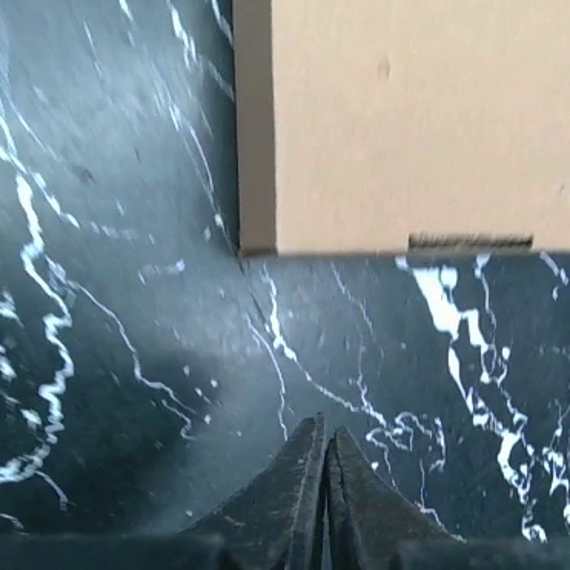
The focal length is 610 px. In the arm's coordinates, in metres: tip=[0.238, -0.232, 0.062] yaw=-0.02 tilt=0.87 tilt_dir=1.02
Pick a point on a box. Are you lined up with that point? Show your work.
Box: at (440, 119)
Going straight down, the gripper lands at: (248, 400)
Error right in the image ~ 0.044 m
Error up in the image ~ 0.083 m
Image right, in the arm's axes = (cos(yaw), sin(yaw)) = (cos(-0.02), sin(-0.02)) = (1.000, -0.020)
Image up, in the arm's axes = (-sin(yaw), cos(yaw)) = (0.020, 1.000)
Move = error right * image right + error up * image up = 0.044 * (1.000, -0.020) + 0.083 * (0.020, 1.000) = (0.046, 0.082) m
Goal = tip + move = (0.238, -0.232) + (0.046, 0.082) = (0.284, -0.150) m
Distance to move = sqrt(0.046**2 + 0.082**2) = 0.094 m
Lined up (within 0.02 m)? 0.094 >= 0.02, so no
